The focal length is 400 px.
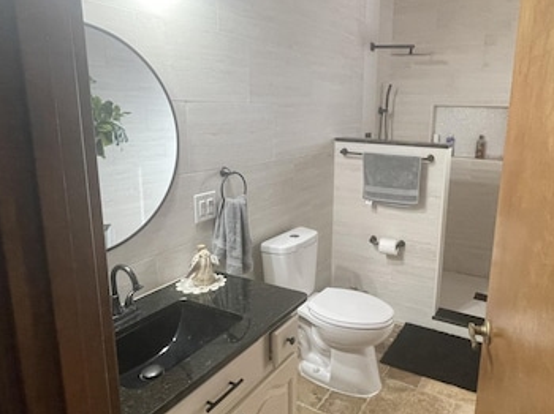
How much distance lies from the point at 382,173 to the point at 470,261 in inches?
56.3

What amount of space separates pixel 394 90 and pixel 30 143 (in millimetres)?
3250

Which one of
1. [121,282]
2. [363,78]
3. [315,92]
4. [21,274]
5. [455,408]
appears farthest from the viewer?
[363,78]

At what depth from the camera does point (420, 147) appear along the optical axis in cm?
234

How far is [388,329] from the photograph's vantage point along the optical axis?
6.37 feet

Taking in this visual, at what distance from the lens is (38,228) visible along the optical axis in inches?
17.6

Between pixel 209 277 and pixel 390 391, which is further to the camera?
pixel 390 391

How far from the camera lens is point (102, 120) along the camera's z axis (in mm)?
1428

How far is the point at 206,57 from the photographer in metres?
1.70

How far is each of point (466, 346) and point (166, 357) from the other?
1838 millimetres

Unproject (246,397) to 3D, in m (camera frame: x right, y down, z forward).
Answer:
(-0.08, 0.62, 1.36)

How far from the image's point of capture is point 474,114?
9.90ft

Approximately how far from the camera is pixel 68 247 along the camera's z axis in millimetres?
472

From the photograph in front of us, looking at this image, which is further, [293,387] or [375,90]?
[375,90]

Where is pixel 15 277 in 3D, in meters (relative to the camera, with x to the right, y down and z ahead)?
(-0.25, 0.07, 0.44)

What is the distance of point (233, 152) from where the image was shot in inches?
75.0

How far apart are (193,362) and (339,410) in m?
1.14

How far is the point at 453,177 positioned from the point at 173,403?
9.44ft

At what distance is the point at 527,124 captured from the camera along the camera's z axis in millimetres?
756

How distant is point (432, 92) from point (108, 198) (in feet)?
8.73

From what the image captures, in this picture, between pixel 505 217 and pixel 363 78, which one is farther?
pixel 363 78

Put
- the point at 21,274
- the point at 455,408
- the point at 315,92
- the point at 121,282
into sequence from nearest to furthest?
1. the point at 21,274
2. the point at 121,282
3. the point at 455,408
4. the point at 315,92

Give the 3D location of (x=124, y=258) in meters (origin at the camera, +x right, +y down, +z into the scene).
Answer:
(-0.52, 0.18, 1.54)
